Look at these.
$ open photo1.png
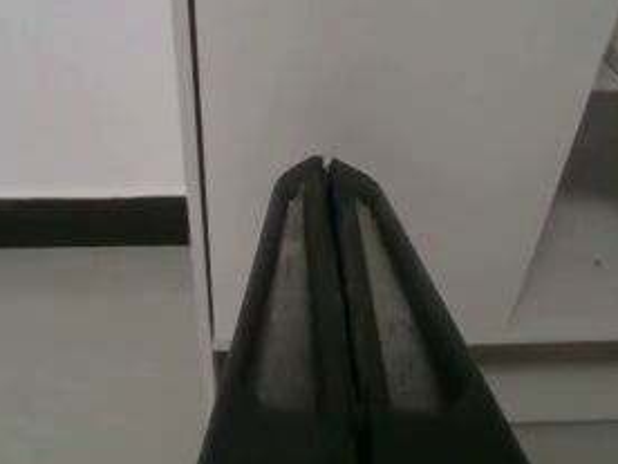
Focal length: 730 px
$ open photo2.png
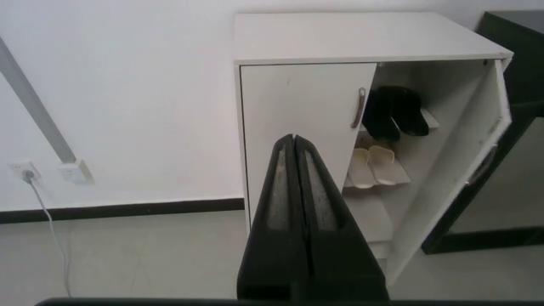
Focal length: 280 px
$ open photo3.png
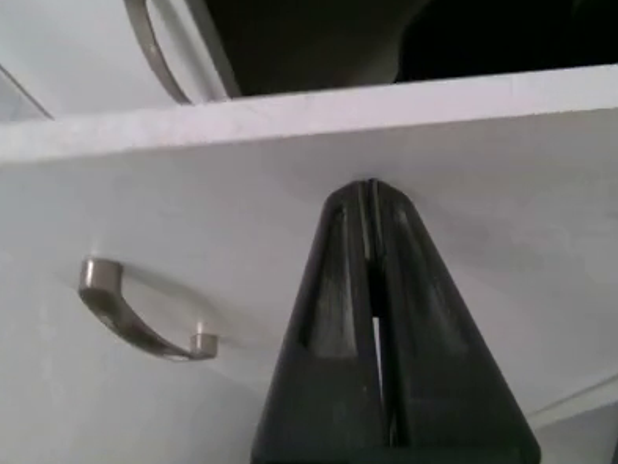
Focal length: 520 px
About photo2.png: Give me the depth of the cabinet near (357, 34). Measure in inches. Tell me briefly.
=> It's about 22.6 inches away.
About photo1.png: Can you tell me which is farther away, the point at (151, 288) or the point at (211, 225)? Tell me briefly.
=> The point at (151, 288) is the farther one.
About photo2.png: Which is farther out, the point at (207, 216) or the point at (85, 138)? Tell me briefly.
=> The point at (207, 216) is the farther one.
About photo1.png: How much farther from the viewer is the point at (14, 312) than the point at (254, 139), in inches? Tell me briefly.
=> The point at (14, 312) is 13.6 inches farther back.
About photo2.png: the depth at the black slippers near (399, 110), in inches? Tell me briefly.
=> Its depth is about 28.8 inches.
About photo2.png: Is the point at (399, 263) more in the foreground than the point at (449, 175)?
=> no
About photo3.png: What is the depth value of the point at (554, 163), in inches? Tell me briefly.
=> That's 5.1 inches.
